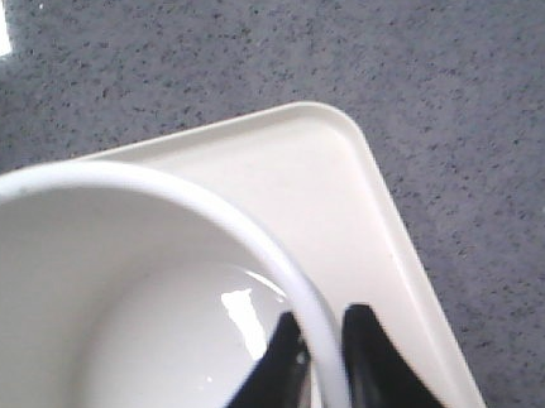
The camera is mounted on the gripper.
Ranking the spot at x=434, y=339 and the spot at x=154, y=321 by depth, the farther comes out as the spot at x=434, y=339.
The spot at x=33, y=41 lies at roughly forty centimetres from the camera.
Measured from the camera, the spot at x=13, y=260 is thirteen centimetres away.
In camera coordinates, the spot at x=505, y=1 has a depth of forty-two centimetres.
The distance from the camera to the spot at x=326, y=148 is thirty-seven centimetres.
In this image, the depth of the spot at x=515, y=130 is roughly thirty-eight centimetres.
